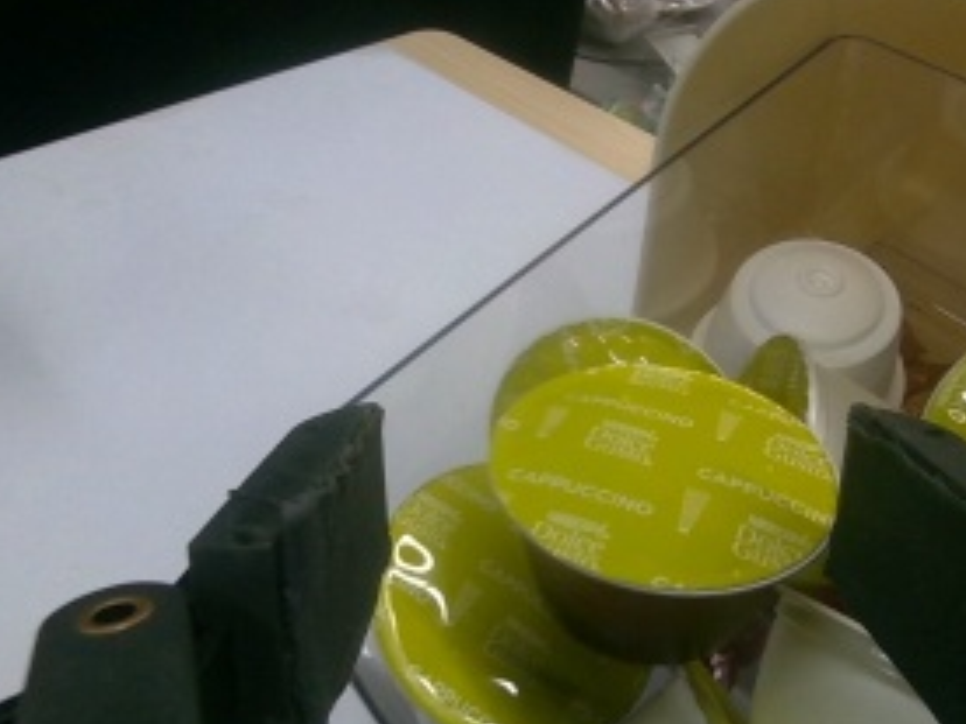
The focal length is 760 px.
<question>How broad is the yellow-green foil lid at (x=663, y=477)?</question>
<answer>About 4.5 centimeters.</answer>
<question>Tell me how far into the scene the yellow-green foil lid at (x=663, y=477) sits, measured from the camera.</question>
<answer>Around 11.4 centimeters.</answer>
